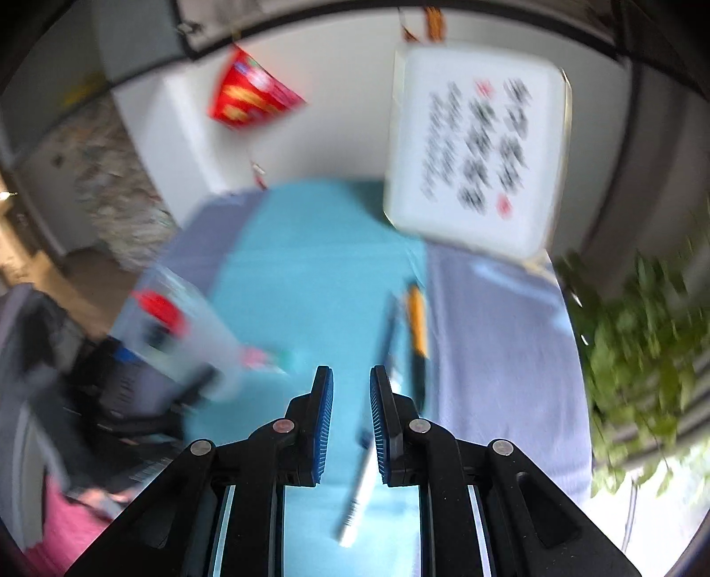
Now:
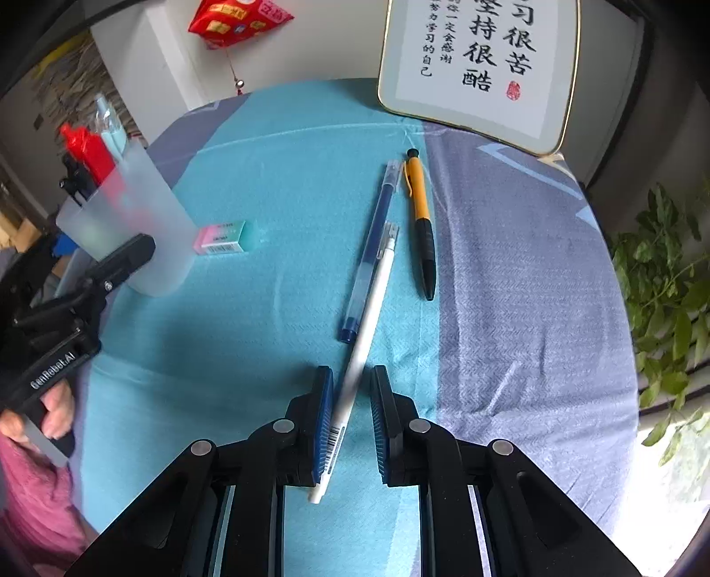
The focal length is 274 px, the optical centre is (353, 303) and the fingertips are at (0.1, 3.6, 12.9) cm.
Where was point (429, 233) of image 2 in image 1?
[423, 364]
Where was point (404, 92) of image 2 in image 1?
[407, 211]
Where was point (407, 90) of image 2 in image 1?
[410, 208]
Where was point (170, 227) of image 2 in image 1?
[222, 351]
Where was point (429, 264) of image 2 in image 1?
[421, 391]
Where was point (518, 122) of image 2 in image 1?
[507, 234]
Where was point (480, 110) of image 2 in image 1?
[474, 225]
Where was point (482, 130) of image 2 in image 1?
[475, 245]
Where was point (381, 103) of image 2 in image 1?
[387, 219]
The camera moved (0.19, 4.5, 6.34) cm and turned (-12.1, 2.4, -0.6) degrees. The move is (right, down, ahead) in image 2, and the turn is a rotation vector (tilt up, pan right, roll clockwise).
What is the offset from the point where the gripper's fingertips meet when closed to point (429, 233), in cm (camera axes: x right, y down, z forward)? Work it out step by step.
Same point in image 1: (423, 364)
Lens distortion: too large to triangulate
Estimated depth ≈ 15.1 cm
Right of the camera ≈ 4.4 cm
Down from the camera ≈ -4.1 cm
Offset = (right, down, depth) − fingertips = (4.4, -4.1, 15.1) − (0.1, 3.6, 12.9) = (4.3, -7.7, 2.2) cm
Between the fingers? no
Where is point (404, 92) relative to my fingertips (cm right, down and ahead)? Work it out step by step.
Same point in image 1: (407, 211)
Lens distortion: too large to triangulate
Estimated depth ≈ 21.2 cm
Right of the camera ≈ 5.1 cm
Down from the camera ≈ -21.2 cm
Offset = (right, down, depth) − fingertips = (5.1, -21.2, 21.2) − (0.1, 3.6, 12.9) = (5.0, -24.8, 8.3) cm
Between the fingers? no
